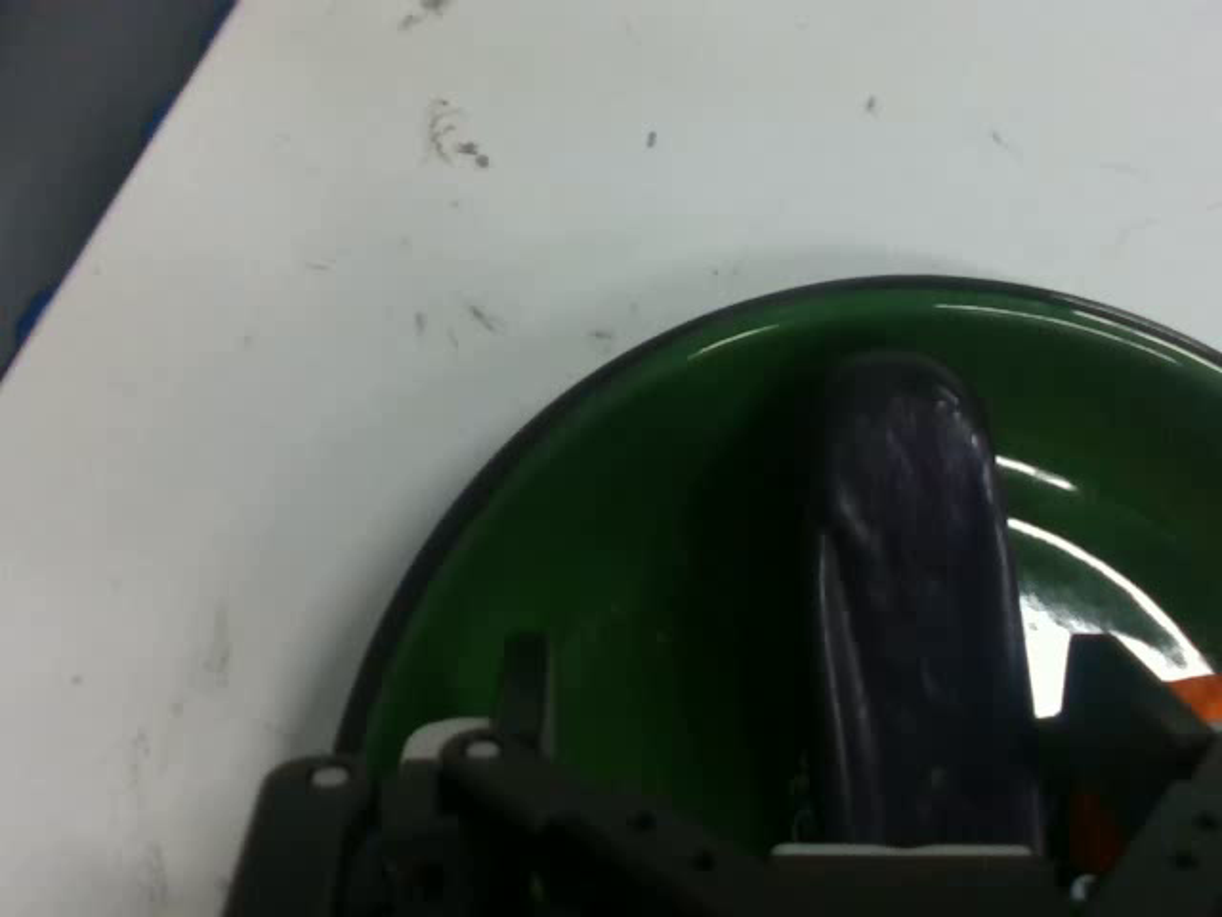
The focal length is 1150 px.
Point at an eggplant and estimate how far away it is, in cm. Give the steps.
Location: (917, 612)
Edge pixels: (813, 599), (1017, 602)
Size in the image = √((1017 - 813)² + (602 - 599)²) = 204 px
Actual size ≈ 3.4 cm
Depth = focal length · actual size / size in the image = 1150 · 3.4 / 204 = 19.2 cm
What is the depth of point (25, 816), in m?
0.215
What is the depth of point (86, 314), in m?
0.246
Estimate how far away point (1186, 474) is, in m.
0.239
